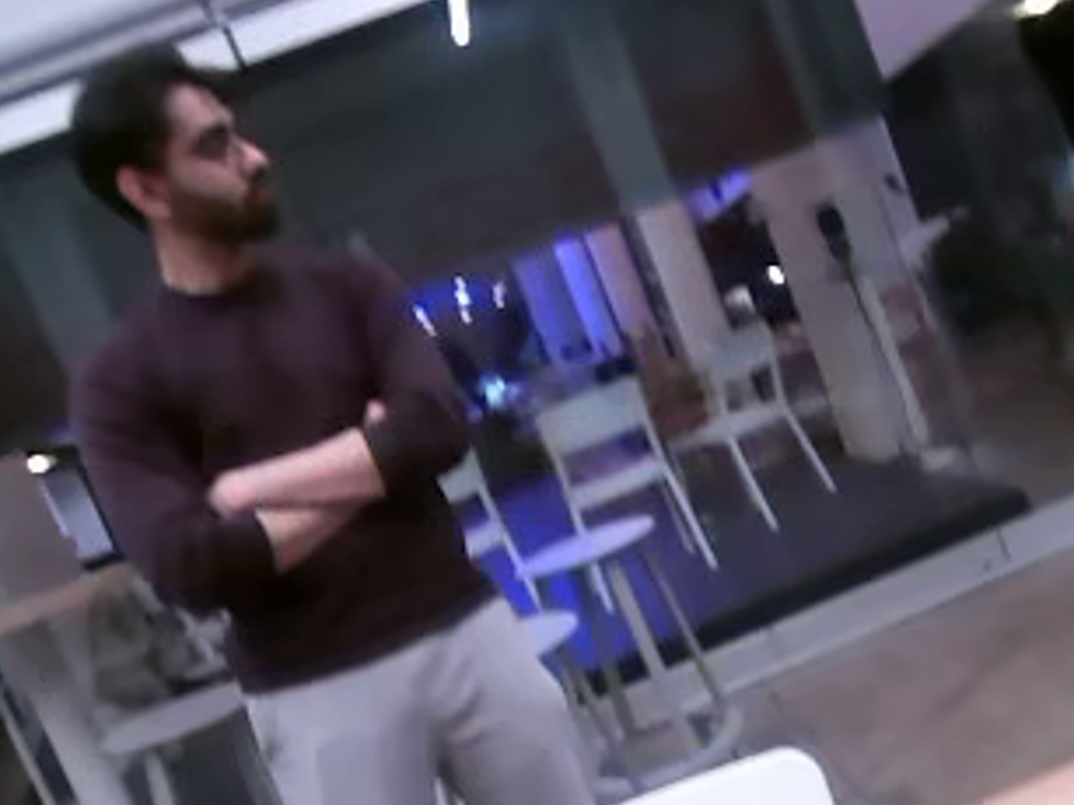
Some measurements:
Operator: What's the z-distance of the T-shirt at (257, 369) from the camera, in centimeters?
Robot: 141.1 cm or so.
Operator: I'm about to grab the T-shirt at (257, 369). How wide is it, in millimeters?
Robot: About 428 mm, judging by the image.
